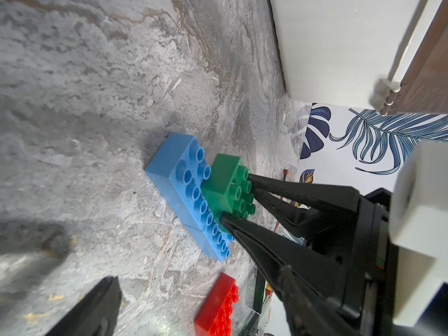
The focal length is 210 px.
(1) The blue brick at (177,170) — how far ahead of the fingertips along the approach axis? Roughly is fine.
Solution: Approx. 5 centimetres
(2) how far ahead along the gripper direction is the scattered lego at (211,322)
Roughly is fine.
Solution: Approx. 7 centimetres
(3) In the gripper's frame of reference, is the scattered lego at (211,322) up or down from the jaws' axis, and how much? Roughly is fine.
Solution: 15 centimetres down
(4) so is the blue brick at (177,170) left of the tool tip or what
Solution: Yes
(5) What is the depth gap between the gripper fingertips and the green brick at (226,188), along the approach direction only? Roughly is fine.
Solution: Approx. 6 centimetres
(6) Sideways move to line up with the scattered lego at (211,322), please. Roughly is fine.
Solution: 1 centimetre to the right
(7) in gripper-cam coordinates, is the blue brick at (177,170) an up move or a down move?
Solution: Up
